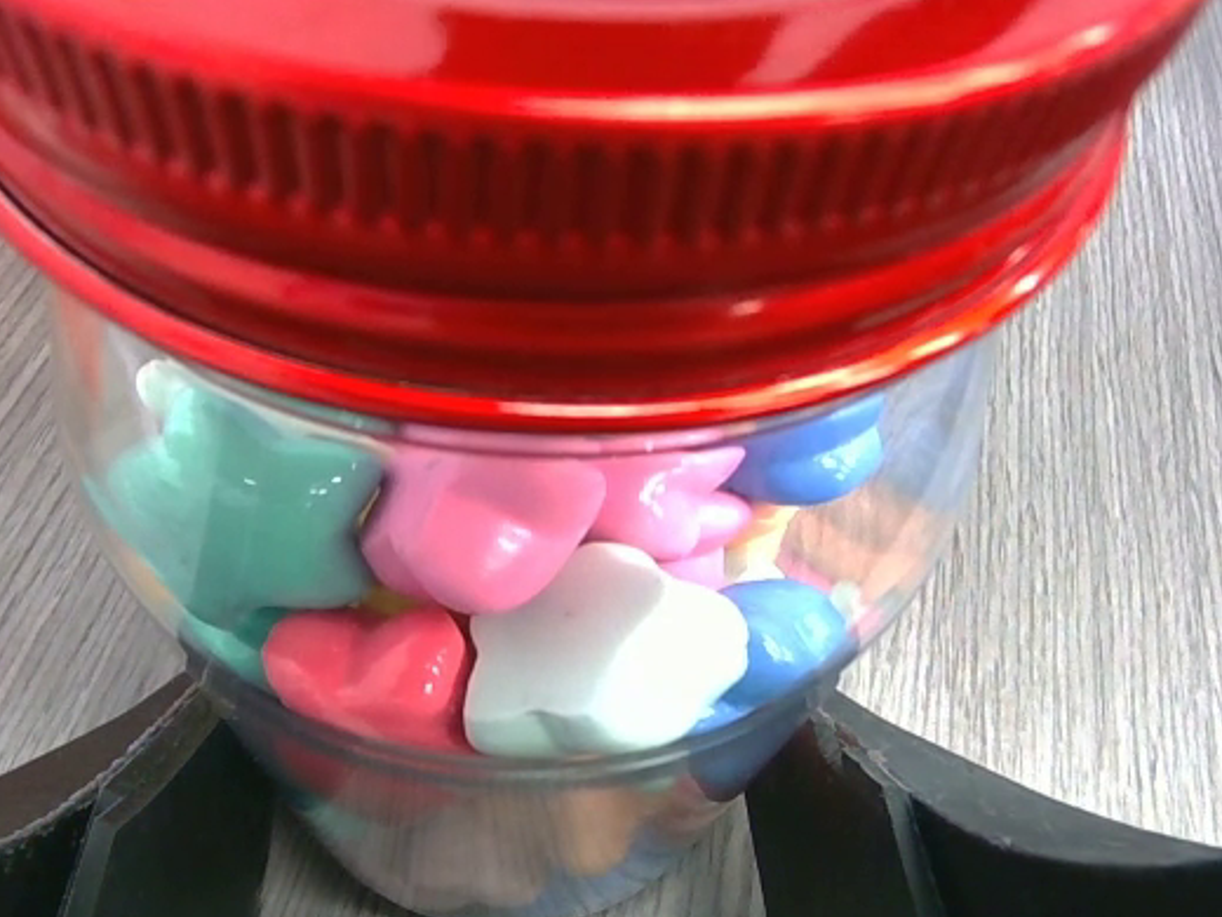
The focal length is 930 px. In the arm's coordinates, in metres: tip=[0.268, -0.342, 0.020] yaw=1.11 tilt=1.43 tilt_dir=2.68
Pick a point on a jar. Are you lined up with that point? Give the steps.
Jar: at (527, 337)
Where the gripper would land if lowered vertically: (511, 686)
Offset right in the image ≈ -0.002 m
Offset up in the image ≈ -0.025 m (as if seen from straight overhead; perspective puts the point's pixel above the landing spot)
Image right, in the arm's axes = (cos(yaw), sin(yaw)) = (cos(1.11), sin(1.11)) = (0.445, 0.896)
Image up, in the arm's axes = (-sin(yaw), cos(yaw)) = (-0.896, 0.445)
Move = offset right × image right + offset up × image up = -0.002 × (0.445, 0.896) + (-0.025) × (-0.896, 0.445) = (0.022, -0.013) m
Target = tip + move = (0.268, -0.342) + (0.022, -0.013) = (0.290, -0.355) m
Length of the move = √(0.022² + (-0.013)²) = 0.026 m
Lined up (within 0.02 m)? 0.026 ≥ 0.02, so no
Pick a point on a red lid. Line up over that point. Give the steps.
Red lid: at (544, 205)
Where the gripper would land if lowered vertically: (511, 686)
Offset right in the image ≈ -0.001 m
Offset up in the image ≈ -0.024 m (as if seen from straight overhead; perspective puts the point's pixel above the landing spot)
Image right, in the arm's axes = (cos(yaw), sin(yaw)) = (cos(1.11), sin(1.11)) = (0.445, 0.896)
Image up, in the arm's axes = (-sin(yaw), cos(yaw)) = (-0.896, 0.445)
Move = offset right × image right + offset up × image up = -0.001 × (0.445, 0.896) + (-0.024) × (-0.896, 0.445) = (0.021, -0.012) m
Target = tip + move = (0.268, -0.342) + (0.021, -0.012) = (0.289, -0.354) m
Length of the move = √(0.021² + (-0.012)²) = 0.024 m
Already lined up (within 0.02 m)? 0.024 ≥ 0.02, so no
